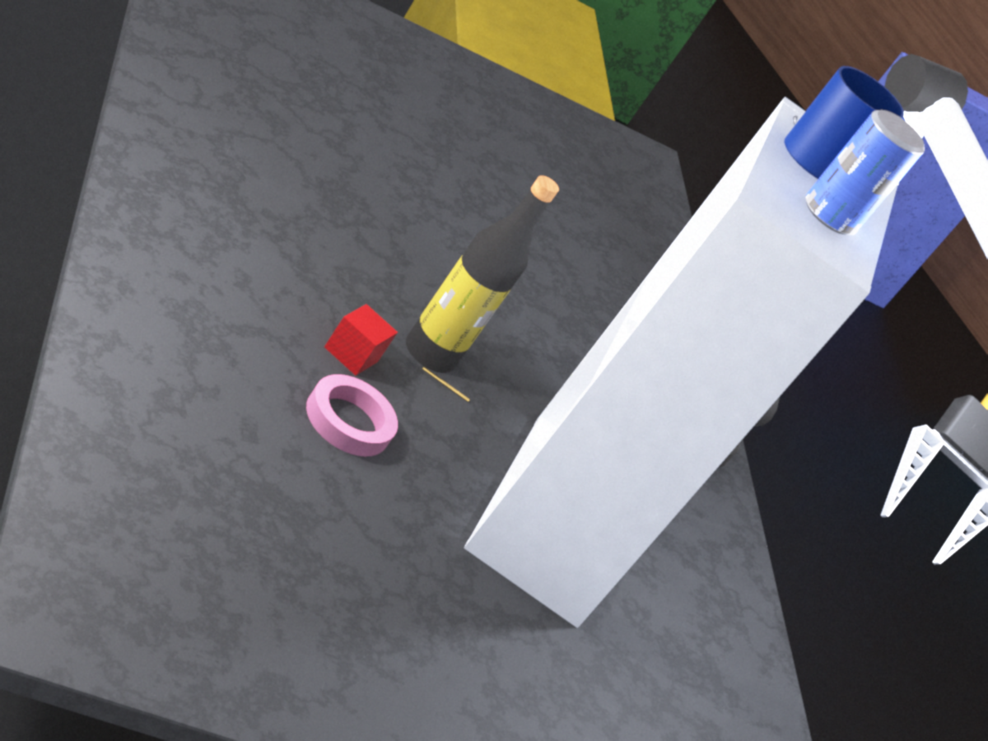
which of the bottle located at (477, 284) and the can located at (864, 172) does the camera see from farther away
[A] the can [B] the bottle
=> B
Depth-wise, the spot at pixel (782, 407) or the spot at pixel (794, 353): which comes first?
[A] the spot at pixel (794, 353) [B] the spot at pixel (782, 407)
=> A
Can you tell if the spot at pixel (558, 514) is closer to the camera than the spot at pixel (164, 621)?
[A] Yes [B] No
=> B
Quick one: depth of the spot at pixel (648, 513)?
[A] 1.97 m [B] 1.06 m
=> A
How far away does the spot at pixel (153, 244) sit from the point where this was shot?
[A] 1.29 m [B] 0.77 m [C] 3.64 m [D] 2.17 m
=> D
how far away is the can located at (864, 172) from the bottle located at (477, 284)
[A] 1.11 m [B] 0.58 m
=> B
